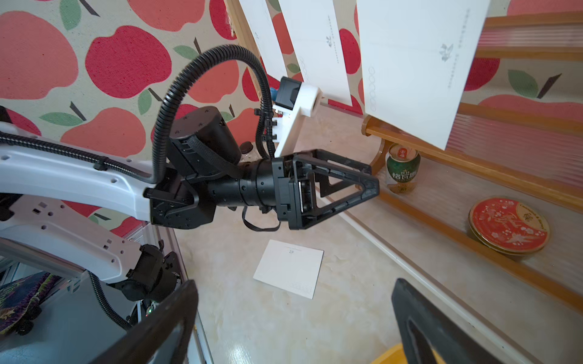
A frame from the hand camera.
camera-to-table card near [289, 267] distance:
456 millimetres.
pixel [79, 112] vs the green can near [404, 171] farther:
Pixel [79, 112].
range the green can near [404, 171] to pixel [326, 322]:
307 millimetres.
